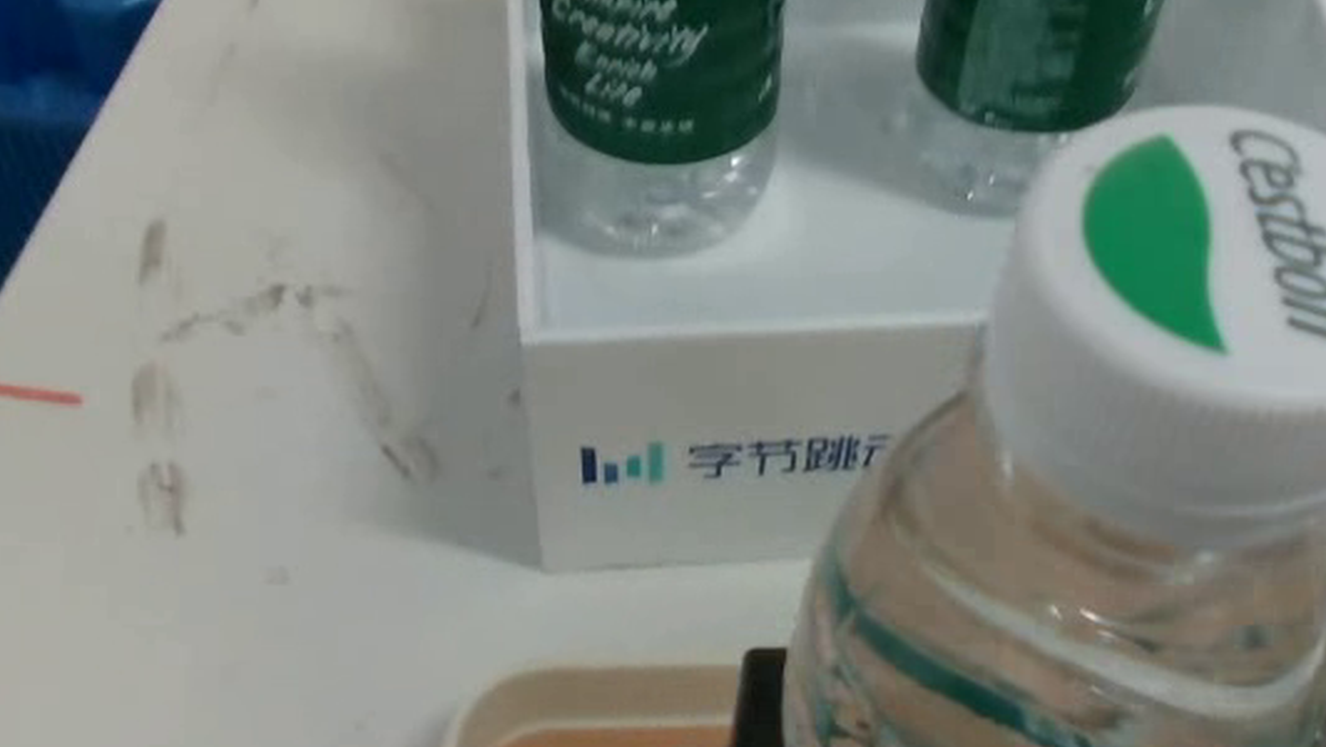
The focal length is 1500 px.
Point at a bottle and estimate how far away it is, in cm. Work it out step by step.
Pixel: (663, 36)
Edge pixels: (548, 100), (777, 100)
Span in the image = 777 - 548 = 229 px
Actual span: about 5.7 cm
Distance = focal length * actual span / span in the image = 1500 * 5.7 / 229 = 37.3 cm
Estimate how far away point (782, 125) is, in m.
0.444
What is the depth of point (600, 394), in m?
0.300
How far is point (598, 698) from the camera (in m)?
0.318
